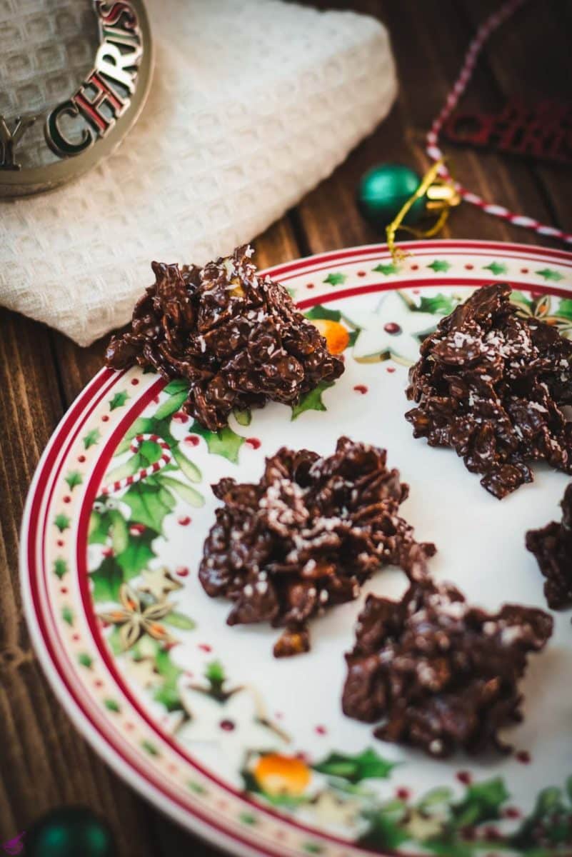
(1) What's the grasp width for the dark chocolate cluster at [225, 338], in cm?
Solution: approx. 6.8 cm
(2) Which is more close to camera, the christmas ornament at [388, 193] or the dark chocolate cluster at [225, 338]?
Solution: the dark chocolate cluster
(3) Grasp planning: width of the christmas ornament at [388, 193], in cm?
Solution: approx. 2.2 cm
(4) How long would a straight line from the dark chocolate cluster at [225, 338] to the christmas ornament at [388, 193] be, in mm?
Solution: approx. 102 mm
